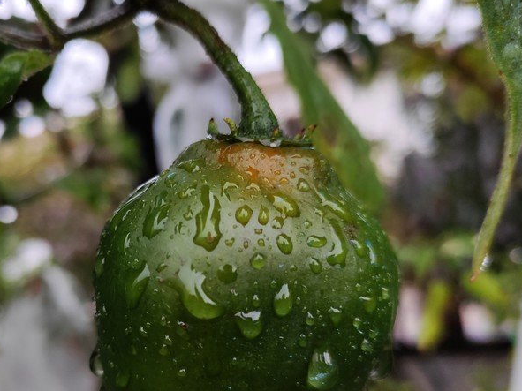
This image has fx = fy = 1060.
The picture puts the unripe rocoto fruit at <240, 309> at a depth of 15 cm.
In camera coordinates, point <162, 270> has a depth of 15 cm.
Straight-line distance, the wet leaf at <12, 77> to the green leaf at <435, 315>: 31 cm.
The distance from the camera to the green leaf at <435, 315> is 45 cm.
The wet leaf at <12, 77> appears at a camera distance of 16 cm.
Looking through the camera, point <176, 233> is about 15 cm away.
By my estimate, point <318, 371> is 16 cm from the camera.
